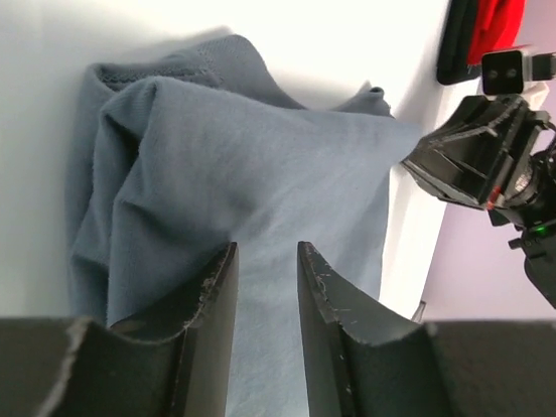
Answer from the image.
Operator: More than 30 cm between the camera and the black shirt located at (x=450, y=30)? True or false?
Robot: true
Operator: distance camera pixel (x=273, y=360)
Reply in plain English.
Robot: Depth: 21.4 cm.
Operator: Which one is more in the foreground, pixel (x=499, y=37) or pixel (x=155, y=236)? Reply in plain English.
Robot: Pixel (x=155, y=236) is nearer.
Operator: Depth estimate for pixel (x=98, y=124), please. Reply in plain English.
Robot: 11.0 cm from the camera.
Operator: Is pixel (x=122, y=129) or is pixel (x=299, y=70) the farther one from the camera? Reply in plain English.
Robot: I'd go with pixel (x=299, y=70).
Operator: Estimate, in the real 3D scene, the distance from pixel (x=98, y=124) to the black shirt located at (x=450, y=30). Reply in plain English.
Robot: Just about 36.7 cm.
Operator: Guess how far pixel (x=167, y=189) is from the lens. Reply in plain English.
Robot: Estimated at 11.4 cm.
